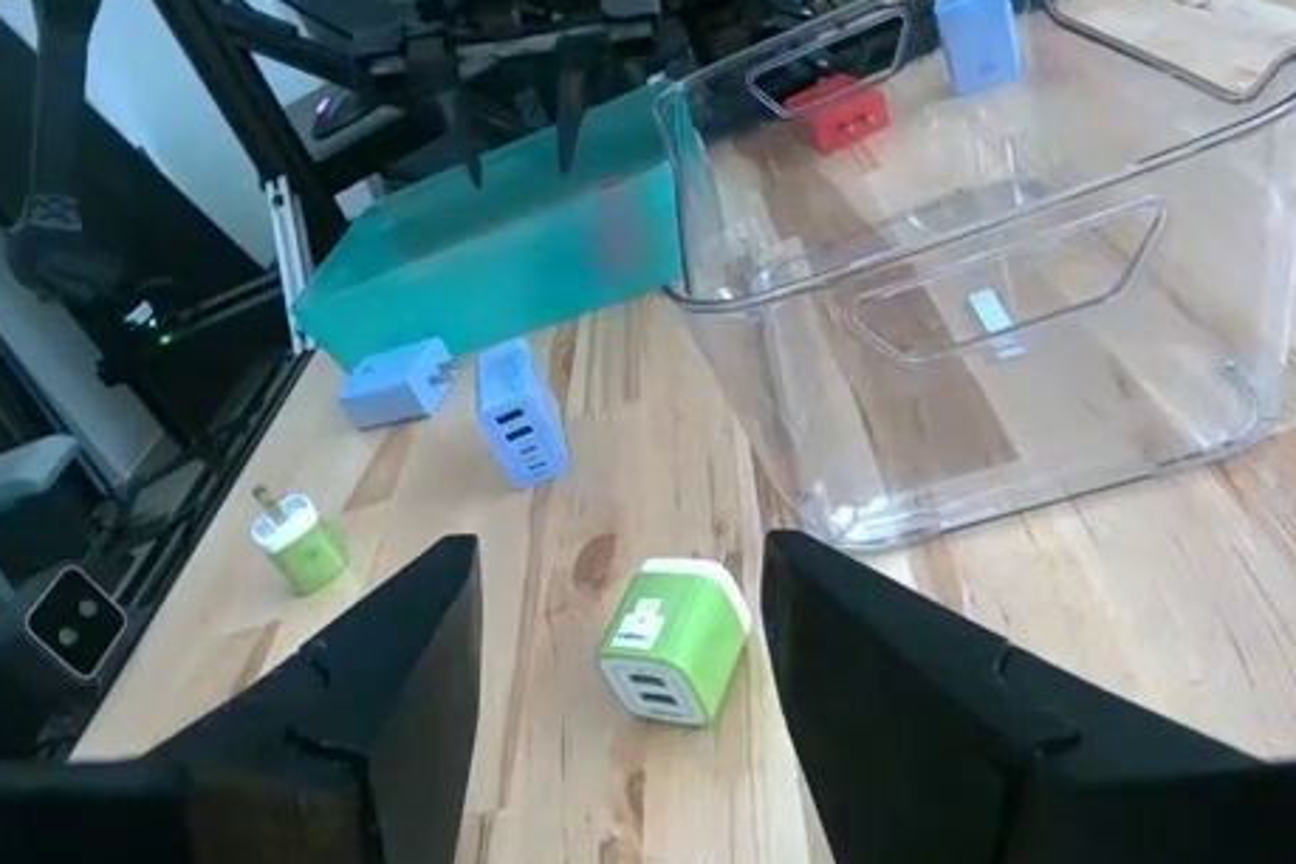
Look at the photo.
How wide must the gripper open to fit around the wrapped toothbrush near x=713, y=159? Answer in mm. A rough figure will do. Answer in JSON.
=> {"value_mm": null}
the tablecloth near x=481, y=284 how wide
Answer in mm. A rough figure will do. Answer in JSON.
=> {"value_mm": null}
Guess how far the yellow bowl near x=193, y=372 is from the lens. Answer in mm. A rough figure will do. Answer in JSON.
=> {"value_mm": null}
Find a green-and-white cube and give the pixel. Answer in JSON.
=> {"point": [673, 642]}
